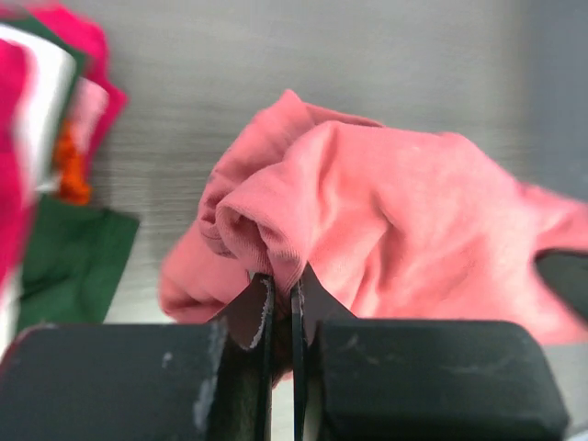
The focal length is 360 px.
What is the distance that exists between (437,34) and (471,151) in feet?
1.067

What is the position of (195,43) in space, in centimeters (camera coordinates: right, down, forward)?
(-8.7, -15.7, 31.4)

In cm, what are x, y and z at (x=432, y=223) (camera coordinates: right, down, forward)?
(6.2, 0.1, 16.3)

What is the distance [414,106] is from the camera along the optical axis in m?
0.412

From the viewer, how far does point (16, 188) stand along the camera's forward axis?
0.628 feet

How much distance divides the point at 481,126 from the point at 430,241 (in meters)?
0.365

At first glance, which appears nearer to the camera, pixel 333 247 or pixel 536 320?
pixel 333 247

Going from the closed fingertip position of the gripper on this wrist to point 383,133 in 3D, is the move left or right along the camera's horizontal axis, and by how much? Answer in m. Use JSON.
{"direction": "right", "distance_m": 0.043}

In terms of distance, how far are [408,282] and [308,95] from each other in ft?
0.815

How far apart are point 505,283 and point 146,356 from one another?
7.15 inches

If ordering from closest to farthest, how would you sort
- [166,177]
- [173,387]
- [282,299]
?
1. [173,387]
2. [282,299]
3. [166,177]

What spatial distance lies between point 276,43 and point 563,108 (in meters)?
0.446

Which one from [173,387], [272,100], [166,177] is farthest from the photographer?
[272,100]

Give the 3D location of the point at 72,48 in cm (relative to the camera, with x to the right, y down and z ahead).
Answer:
(-14.2, -11.1, 22.7)

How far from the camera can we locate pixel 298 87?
0.354m

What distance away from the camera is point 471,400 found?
0.030 m

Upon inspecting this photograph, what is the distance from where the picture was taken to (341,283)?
0.501 ft

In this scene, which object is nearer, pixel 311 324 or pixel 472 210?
pixel 311 324

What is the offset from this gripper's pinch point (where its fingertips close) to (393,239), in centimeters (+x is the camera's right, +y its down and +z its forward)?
(4.9, -1.1, 1.6)

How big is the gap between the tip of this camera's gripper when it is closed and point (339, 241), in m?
0.025

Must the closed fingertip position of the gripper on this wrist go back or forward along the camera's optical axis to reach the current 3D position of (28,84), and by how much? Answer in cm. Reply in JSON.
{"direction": "forward", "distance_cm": 4.4}

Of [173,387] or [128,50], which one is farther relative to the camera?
[128,50]

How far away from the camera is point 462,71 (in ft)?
1.442

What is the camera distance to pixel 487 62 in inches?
17.93

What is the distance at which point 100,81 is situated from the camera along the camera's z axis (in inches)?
10.76

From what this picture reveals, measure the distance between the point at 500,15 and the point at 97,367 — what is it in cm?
58.8

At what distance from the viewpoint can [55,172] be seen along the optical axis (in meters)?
0.228
